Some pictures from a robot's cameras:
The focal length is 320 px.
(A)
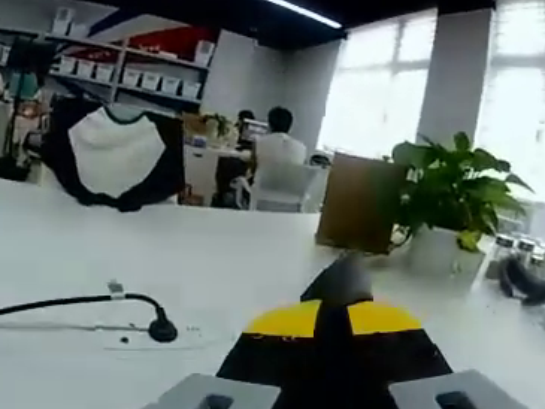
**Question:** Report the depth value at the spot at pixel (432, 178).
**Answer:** 65.8 centimeters or so.

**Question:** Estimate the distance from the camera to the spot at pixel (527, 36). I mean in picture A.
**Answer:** Looks like 159.6 centimeters.

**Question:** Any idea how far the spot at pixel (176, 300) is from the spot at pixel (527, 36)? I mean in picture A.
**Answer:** About 281.9 centimeters.

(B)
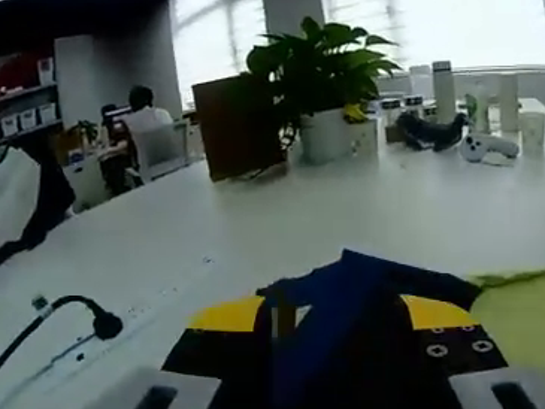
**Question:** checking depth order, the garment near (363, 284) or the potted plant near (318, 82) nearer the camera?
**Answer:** Looks like the garment.

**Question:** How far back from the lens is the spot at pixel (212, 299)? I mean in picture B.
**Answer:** I'd estimate 34.1 centimeters.

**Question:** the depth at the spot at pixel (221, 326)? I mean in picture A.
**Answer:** Around 41.6 centimeters.

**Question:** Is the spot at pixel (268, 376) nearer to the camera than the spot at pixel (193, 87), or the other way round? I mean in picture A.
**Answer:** It looks like the spot at pixel (268, 376) is nearer.

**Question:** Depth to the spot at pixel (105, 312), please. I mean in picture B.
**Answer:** Looks like 30.1 centimeters.

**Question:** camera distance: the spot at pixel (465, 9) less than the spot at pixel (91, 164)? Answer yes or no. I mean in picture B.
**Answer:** Yes

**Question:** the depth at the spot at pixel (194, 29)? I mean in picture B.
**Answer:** 336.7 centimeters from the camera.

